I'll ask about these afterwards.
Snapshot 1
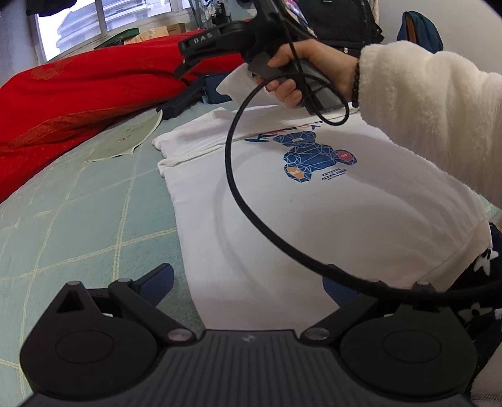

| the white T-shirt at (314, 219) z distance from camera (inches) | 8.9 |
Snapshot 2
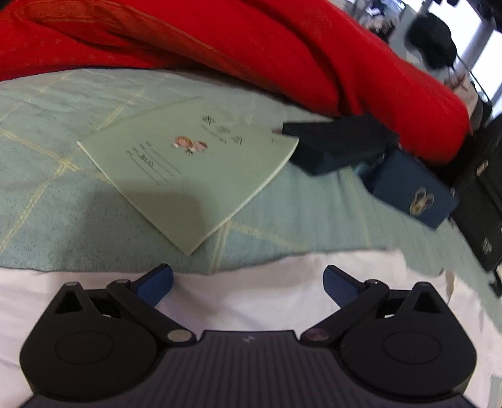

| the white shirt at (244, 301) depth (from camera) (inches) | 5.7 |
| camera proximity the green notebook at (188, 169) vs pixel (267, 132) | green notebook at (188, 169) |
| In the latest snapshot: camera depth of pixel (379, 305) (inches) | 3.0 |
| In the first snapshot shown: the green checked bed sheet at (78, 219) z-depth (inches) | 11.1 |
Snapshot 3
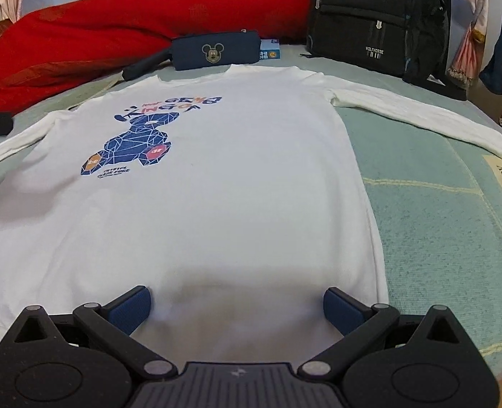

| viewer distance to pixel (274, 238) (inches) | 6.3 |
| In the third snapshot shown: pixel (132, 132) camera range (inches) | 11.1 |
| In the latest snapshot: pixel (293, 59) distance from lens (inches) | 21.5 |
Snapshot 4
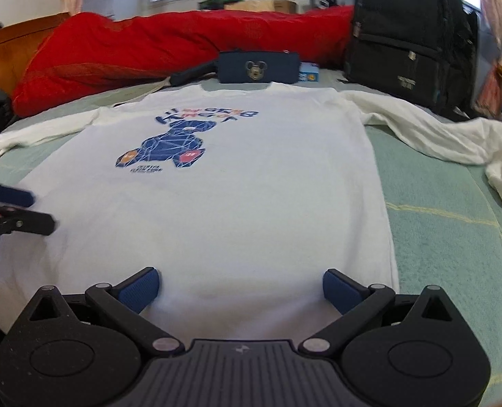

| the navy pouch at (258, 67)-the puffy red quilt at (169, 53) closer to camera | navy pouch |
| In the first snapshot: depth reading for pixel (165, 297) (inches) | 7.2 |
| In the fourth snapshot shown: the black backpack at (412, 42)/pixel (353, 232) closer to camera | pixel (353, 232) |
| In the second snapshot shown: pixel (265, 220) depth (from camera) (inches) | 8.0 |
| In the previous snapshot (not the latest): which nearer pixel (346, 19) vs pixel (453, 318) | pixel (453, 318) |
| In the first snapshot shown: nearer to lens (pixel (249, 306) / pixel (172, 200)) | pixel (249, 306) |
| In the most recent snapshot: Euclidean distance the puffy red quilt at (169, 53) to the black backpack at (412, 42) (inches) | 26.3 |
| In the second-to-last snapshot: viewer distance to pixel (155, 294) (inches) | 5.4 |
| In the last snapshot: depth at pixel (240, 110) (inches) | 13.5 |
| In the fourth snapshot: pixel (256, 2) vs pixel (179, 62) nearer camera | pixel (179, 62) |
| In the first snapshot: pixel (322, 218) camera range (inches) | 8.9 |
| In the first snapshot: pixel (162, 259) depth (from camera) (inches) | 8.4 |
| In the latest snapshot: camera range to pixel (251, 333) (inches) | 4.6 |
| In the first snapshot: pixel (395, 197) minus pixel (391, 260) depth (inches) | 2.1 |
